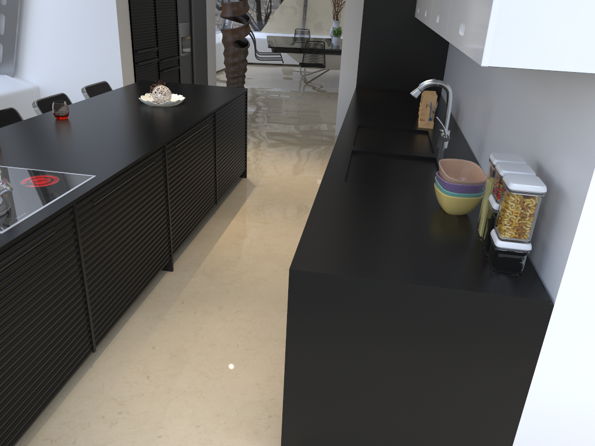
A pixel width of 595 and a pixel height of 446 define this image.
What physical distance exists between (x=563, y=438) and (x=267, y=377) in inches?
49.2

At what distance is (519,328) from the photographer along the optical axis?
1612 mm

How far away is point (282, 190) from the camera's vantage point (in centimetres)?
474

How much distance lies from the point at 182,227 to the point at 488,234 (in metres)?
2.16

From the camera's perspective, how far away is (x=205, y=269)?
3.35 m

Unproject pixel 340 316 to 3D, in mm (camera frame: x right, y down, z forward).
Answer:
(141, 310, 1700)

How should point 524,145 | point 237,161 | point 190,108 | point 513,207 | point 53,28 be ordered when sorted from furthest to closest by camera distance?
point 53,28 > point 237,161 > point 190,108 > point 524,145 > point 513,207

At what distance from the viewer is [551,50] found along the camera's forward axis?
129 centimetres

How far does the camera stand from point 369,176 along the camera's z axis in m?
2.61

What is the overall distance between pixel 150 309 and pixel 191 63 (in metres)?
4.93

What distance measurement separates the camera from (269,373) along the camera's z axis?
247 cm

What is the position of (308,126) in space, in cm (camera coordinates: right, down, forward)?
(15, -133, 709)

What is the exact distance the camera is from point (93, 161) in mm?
2566

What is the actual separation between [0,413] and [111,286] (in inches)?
32.0

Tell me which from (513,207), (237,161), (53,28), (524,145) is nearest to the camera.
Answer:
(513,207)

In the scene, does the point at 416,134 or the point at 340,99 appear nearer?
the point at 416,134

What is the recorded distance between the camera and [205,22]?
734 cm

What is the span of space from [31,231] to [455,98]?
3.21m

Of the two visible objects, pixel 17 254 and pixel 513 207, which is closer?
pixel 513 207

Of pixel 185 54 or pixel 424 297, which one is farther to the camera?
pixel 185 54

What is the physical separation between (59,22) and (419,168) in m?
4.26

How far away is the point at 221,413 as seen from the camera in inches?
87.4

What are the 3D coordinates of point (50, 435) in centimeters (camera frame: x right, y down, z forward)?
(-99, 85, 207)
